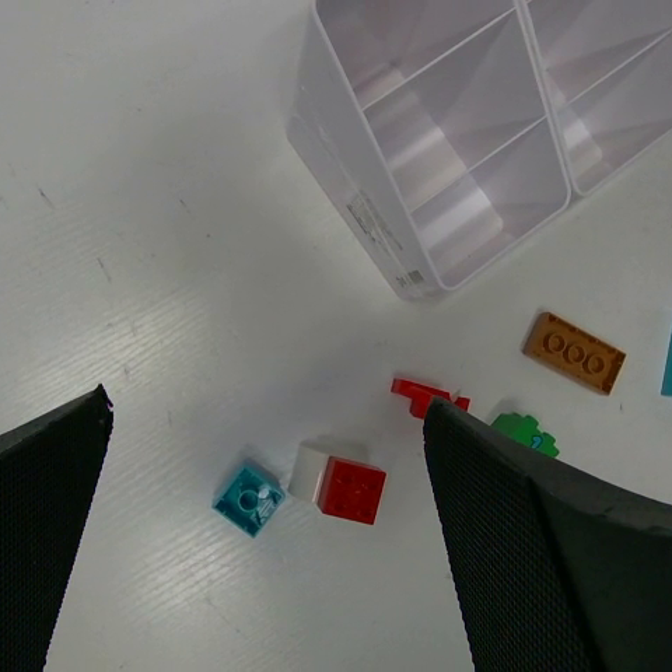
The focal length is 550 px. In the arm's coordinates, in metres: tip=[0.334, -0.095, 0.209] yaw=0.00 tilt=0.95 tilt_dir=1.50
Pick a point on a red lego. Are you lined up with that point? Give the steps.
Red lego: pixel (350, 493)
Spot straight below the gripper: (245, 388)
Gap right in the picture ≈ 0.062 m
Gap up in the picture ≈ -0.060 m
Picture right, in the arm's axes = (cos(yaw), sin(yaw)) = (cos(0.00), sin(0.00)) = (1.000, 0.000)
Picture up, in the arm's axes = (-sin(yaw), cos(yaw)) = (0.000, 1.000)
Move = gap right × picture right + gap up × picture up = 0.062 × (1.000, 0.000) + (-0.060) × (0.000, 1.000) = (0.062, -0.060) m
New position = tip + move = (0.334, -0.095) + (0.062, -0.060) = (0.396, -0.155) m
Distance to move = √(0.062² + (-0.060)²) = 0.086 m
Lined up (within 0.02 m)? 0.086 ≥ 0.02, so no
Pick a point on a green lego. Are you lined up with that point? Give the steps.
Green lego: pixel (515, 420)
Spot straight below the gripper: (245, 388)
Gap right in the picture ≈ 0.173 m
Gap up in the picture ≈ -0.018 m
Picture right, in the arm's axes = (cos(yaw), sin(yaw)) = (cos(0.00), sin(0.00)) = (1.000, 0.000)
Picture up, in the arm's axes = (-sin(yaw), cos(yaw)) = (0.000, 1.000)
Move = gap right × picture right + gap up × picture up = 0.173 × (1.000, 0.000) + (-0.018) × (0.000, 1.000) = (0.173, -0.018) m
New position = tip + move = (0.334, -0.095) + (0.173, -0.018) = (0.507, -0.113) m
Distance to move = √(0.173² + (-0.018)²) = 0.174 m
Lined up (within 0.02 m)? 0.174 ≥ 0.02, so no
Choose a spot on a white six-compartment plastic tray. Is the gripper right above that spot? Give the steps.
White six-compartment plastic tray: pixel (452, 119)
Spot straight below the gripper: (245, 388)
Gap right in the picture ≈ 0.129 m
Gap up in the picture ≈ 0.174 m
Picture right, in the arm's axes = (cos(yaw), sin(yaw)) = (cos(0.00), sin(0.00)) = (1.000, 0.000)
Picture up, in the arm's axes = (-sin(yaw), cos(yaw)) = (0.000, 1.000)
Move = gap right × picture right + gap up × picture up = 0.129 × (1.000, 0.000) + 0.174 × (0.000, 1.000) = (0.129, 0.174) m
New position = tip + move = (0.334, -0.095) + (0.129, 0.174) = (0.463, 0.079) m
Distance to move = √(0.129² + 0.174²) = 0.217 m
Lined up (within 0.02 m)? 0.217 ≥ 0.02, so no
